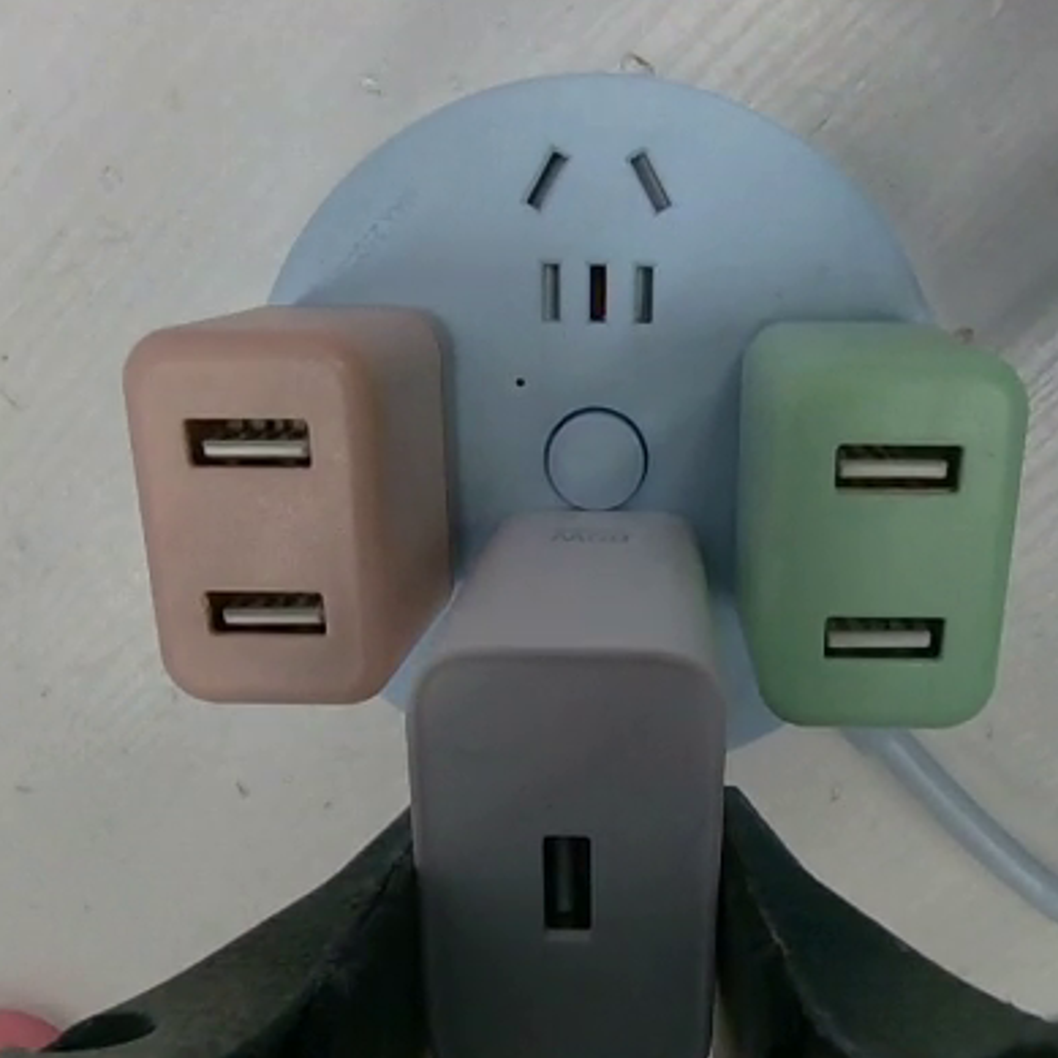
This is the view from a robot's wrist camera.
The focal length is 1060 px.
Prompt: Horizontally in the camera view, the space between the beige cube socket near <286, 428> and the green plug lies on which side of the green plug, right or left?
Response: left

Prompt: If I poke the right side of the green plug, as seen in the image, does it move closer to the round blue socket near <594, 455>?
Response: yes

Prompt: Which way would a fan aimed from the beige cube socket near <286, 428> at the round blue socket near <594, 455> push the air, right or left as seen by the camera?
Response: right

